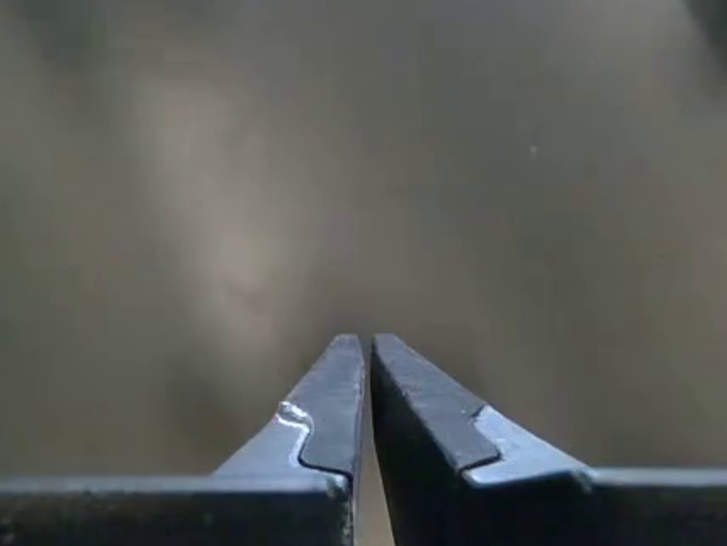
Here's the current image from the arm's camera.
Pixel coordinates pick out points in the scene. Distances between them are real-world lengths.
What is the Euclidean distance between the spot at pixel <87, 312> and the spot at pixel <688, 101>? Use a full sentence.

Measured in 3D, the distance from the spot at pixel <87, 312> to the spot at pixel <688, 101> is 22.6 cm.

Camera distance of the spot at pixel <688, 101>? Use a full sentence.

From where the picture was taken, the spot at pixel <688, 101> is about 20.6 cm away.

Estimate the camera's range to the spot at pixel <87, 312>. Use a full sentence.

The range from the camera to the spot at pixel <87, 312> is 18.2 cm.

